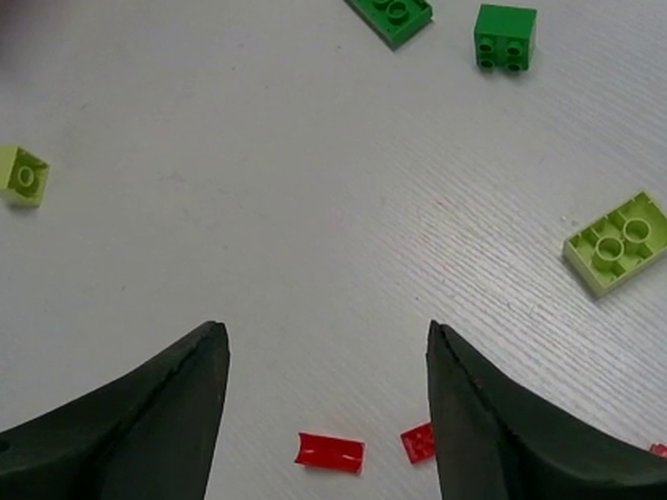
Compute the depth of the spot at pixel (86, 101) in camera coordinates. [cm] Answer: ~45.5 centimetres
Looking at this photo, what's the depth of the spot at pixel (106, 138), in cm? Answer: ~44.0 centimetres
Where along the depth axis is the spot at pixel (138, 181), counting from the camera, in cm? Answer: ~42.2 centimetres
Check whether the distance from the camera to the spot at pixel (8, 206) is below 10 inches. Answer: nope
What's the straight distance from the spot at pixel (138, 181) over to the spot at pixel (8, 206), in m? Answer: ~0.102 metres
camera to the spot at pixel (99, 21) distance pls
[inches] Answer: ~18.7 inches
